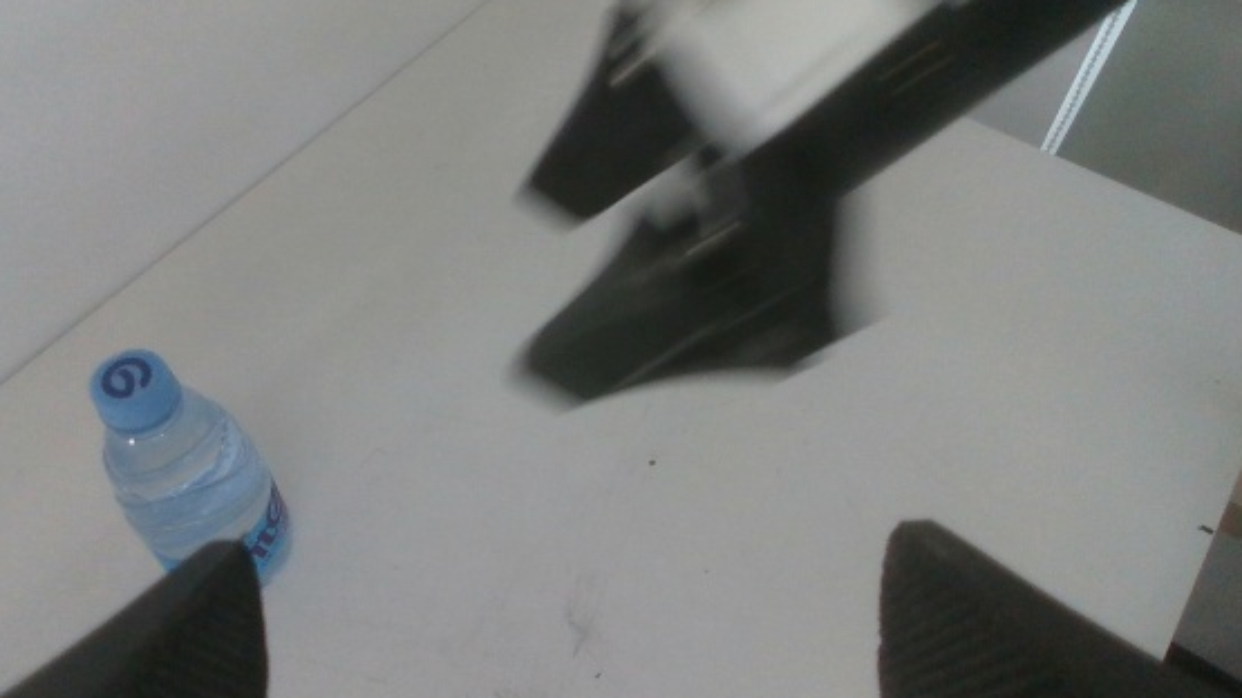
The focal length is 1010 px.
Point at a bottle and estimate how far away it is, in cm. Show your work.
Position in the image: (189, 470)
Opposite edges: (121, 507), (248, 435)
Span in pixels = sqrt((248 - 121)^2 + (507 - 435)^2) = 146 px
Real span: about 6.3 cm
Depth = focal length * real span / span in pixels = 1010 * 6.3 / 146 = 43.6 cm
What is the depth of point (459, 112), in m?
0.745
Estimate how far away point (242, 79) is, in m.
0.656
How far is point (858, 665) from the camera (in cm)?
50.0
